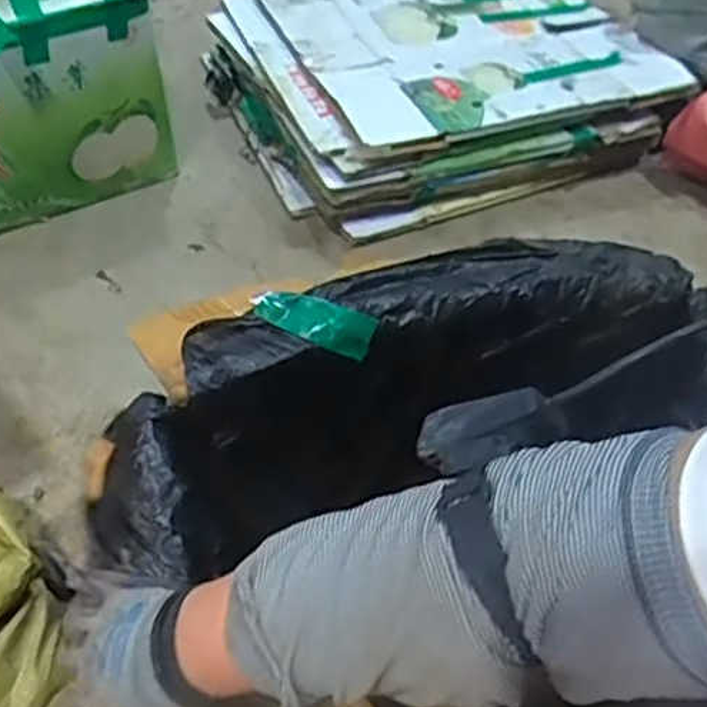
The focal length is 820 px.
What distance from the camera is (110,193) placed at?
59.52 inches

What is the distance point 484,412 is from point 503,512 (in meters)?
0.066

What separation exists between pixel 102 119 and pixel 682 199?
108.3cm

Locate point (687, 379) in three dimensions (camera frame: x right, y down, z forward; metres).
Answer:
(0.265, 0.020, 0.675)

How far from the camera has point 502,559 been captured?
355mm

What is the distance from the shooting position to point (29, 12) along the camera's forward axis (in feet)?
3.988

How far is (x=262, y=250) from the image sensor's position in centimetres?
142.0

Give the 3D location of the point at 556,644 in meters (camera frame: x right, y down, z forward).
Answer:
(0.085, 0.123, 0.355)

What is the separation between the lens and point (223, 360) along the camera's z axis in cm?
60.6

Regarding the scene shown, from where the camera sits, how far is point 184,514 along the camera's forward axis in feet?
1.820

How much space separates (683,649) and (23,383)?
1.047m

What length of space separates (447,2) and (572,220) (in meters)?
0.548

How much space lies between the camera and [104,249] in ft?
4.604

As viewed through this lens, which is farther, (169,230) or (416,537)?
(169,230)

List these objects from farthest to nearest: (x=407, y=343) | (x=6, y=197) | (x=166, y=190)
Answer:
(x=166, y=190)
(x=6, y=197)
(x=407, y=343)

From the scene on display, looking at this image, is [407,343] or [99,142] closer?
[407,343]

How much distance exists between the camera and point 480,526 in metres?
0.362

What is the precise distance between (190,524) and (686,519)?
351 millimetres

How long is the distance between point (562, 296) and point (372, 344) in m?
0.157

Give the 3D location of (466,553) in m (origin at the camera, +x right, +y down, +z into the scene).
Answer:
(0.048, 0.087, 0.362)

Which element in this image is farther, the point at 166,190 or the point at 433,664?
the point at 166,190

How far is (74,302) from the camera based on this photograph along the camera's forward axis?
1313 mm

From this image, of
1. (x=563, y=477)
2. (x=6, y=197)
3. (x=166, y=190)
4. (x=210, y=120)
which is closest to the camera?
(x=563, y=477)
